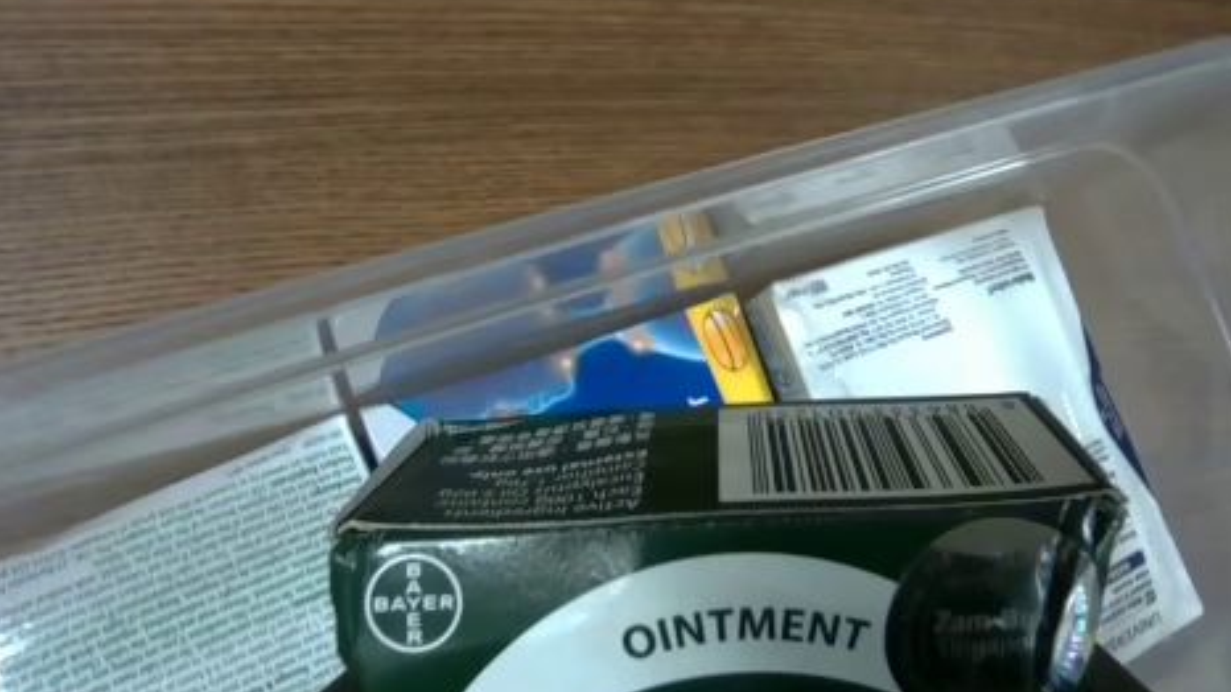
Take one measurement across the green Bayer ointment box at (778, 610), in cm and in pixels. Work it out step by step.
Actual span ≈ 6.1 cm
Opposite edges: (336, 610), (1097, 610)
Span in pixels = 1097 - 336 = 761 px
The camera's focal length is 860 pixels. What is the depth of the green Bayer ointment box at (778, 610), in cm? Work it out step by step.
Depth = focal length × actual span / span in pixels = 860 × 6.1 / 761 = 6.9 cm
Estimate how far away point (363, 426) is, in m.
0.16
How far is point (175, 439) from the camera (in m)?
0.18
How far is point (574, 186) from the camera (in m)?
0.22
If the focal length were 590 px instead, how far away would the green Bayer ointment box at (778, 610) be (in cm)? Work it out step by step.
Depth = focal length × actual span / span in pixels = 590 × 6.1 / 761 = 4.7 cm
